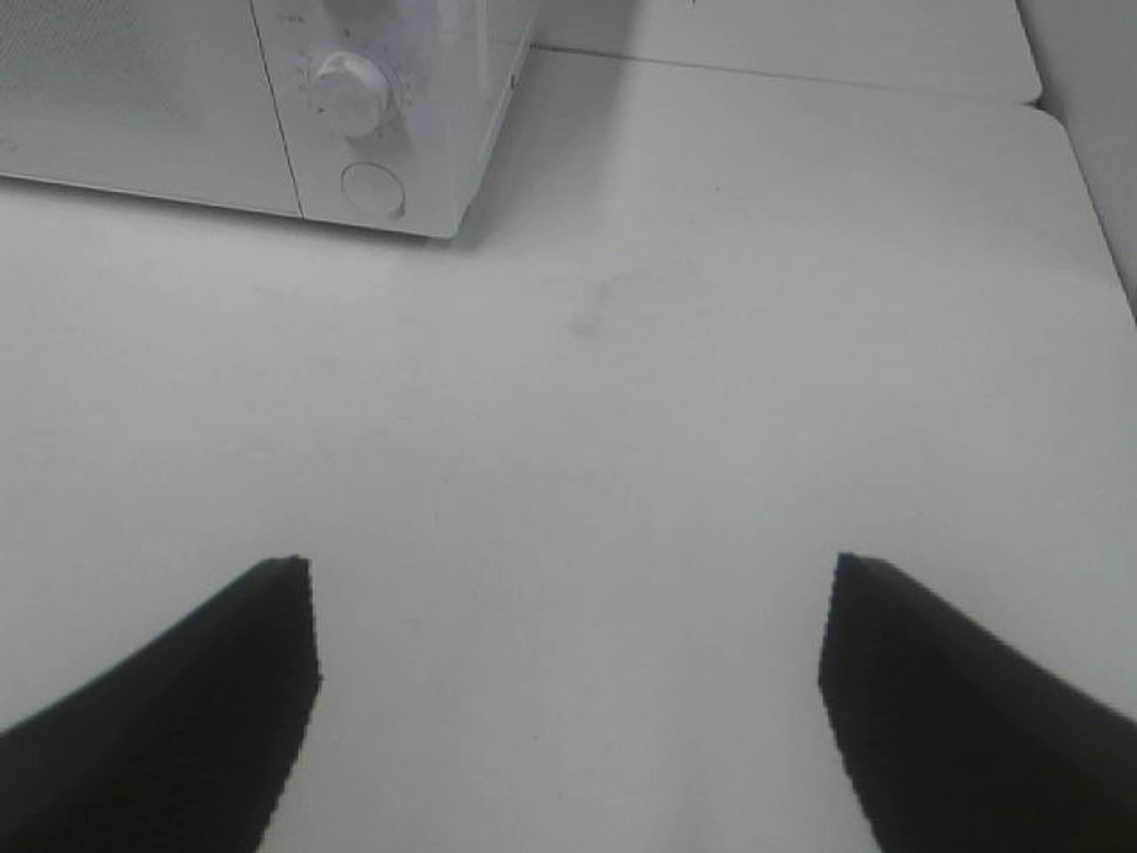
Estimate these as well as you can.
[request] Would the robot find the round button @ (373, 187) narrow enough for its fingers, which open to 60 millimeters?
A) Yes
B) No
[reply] A
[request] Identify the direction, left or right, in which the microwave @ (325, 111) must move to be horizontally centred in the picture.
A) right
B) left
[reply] A
